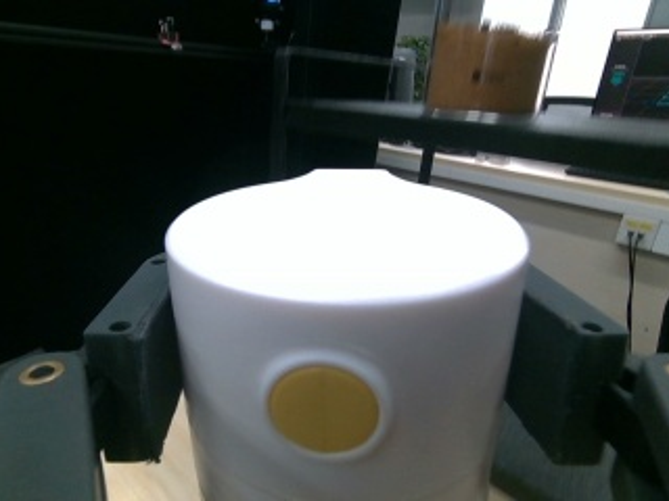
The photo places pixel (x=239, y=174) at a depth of 1.61 m.
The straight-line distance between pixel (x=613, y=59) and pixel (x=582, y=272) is 0.73 m.
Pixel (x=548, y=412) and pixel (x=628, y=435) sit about 0.01 m from each other.
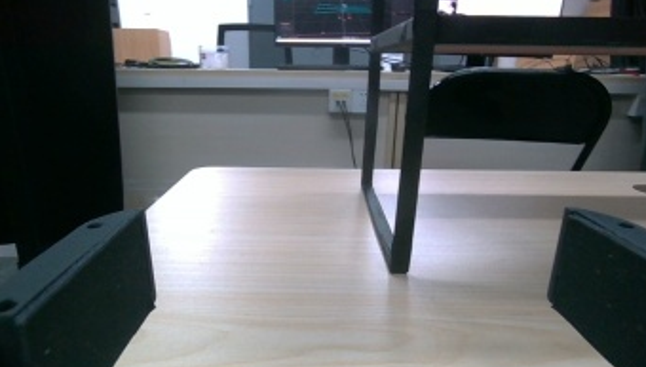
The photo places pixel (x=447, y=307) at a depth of 0.27 m.
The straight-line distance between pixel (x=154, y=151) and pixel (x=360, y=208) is 1.31 m.
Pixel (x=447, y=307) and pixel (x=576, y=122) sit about 0.94 m from each other.
